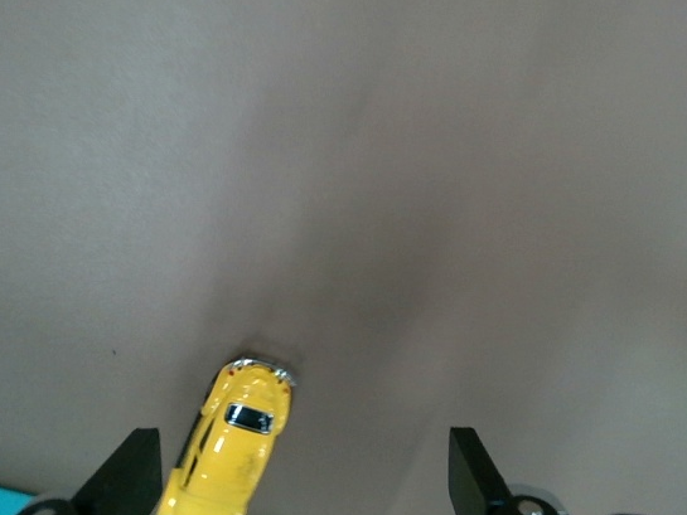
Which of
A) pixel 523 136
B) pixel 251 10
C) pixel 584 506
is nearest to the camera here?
pixel 251 10

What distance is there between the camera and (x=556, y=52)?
11.57 inches

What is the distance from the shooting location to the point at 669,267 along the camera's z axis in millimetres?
341

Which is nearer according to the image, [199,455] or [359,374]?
[199,455]

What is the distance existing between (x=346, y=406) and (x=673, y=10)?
1.059ft

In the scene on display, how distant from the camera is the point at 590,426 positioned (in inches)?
13.75

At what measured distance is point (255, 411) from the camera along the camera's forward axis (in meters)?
0.26

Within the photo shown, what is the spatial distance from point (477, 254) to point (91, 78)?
23.6cm

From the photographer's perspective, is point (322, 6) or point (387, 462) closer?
point (322, 6)

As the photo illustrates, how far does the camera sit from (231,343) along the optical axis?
0.921 feet

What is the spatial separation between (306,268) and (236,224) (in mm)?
47

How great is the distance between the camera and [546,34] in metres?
0.29

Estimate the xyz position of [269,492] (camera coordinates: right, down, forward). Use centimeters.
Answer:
(-4.6, 14.7, 30.3)

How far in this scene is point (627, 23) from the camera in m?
0.30

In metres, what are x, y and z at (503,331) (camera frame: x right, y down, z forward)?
(0.104, 0.048, 0.319)

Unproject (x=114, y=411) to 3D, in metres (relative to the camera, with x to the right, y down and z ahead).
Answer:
(-0.129, 0.087, 0.272)

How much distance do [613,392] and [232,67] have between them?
332mm

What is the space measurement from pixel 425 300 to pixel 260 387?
0.11 metres

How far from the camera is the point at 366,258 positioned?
290mm

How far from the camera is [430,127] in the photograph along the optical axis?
284 millimetres

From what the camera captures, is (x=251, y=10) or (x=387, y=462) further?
(x=387, y=462)

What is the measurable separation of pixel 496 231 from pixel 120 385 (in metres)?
0.24

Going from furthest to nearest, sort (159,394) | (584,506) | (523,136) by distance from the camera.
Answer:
(584,506), (523,136), (159,394)
